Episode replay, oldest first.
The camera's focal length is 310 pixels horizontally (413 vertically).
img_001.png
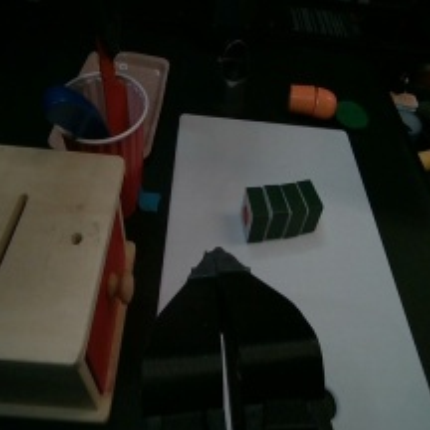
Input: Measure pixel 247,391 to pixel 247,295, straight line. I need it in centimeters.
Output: Somewhere around 2.9 cm.
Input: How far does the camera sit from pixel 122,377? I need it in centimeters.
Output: That's 7.2 cm.
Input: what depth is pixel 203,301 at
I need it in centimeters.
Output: The depth is 10.0 cm.
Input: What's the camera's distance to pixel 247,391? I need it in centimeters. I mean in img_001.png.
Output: 7.1 cm.
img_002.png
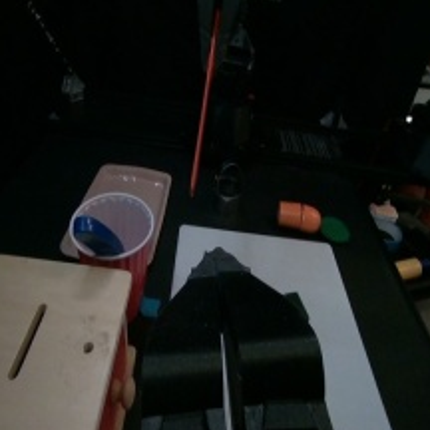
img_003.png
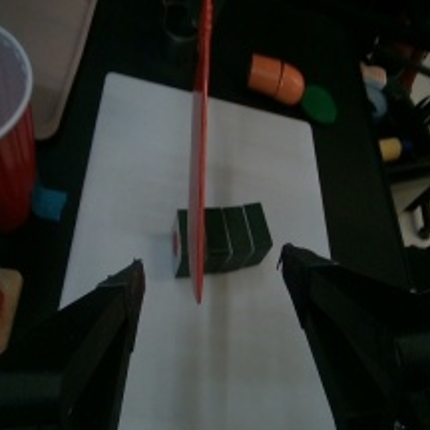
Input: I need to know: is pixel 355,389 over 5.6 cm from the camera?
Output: Yes
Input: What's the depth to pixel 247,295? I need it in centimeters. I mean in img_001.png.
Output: It's about 9.7 cm away.
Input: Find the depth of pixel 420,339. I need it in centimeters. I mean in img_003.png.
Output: Somewhere near 7.1 cm.
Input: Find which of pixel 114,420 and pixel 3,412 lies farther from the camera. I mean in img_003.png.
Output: I'd go with pixel 114,420.
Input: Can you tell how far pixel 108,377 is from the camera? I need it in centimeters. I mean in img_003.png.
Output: About 11.2 cm from the camera.
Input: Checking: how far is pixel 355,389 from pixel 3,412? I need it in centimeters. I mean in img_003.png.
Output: Just about 10.3 cm.
